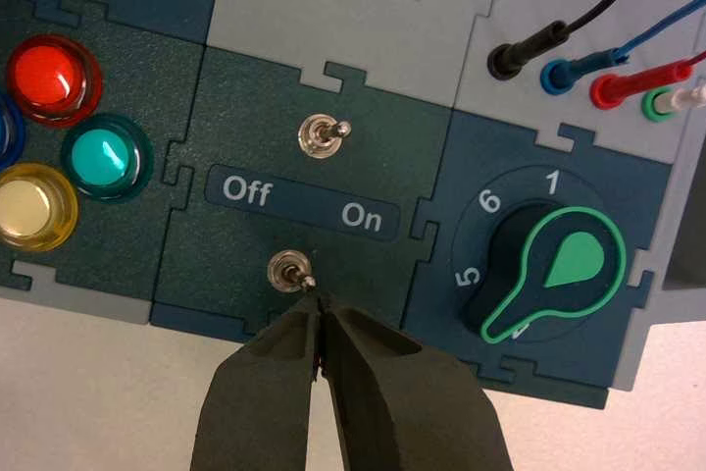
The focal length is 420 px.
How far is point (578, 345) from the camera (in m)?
0.178
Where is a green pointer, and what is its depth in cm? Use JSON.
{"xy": [558, 275], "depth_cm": 15.2}
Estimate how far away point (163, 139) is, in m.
0.157
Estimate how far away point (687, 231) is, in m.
0.187
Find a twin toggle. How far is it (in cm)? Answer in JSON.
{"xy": [320, 134], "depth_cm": 15.8}
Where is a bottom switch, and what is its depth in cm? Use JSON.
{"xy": [289, 272], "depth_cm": 16.4}
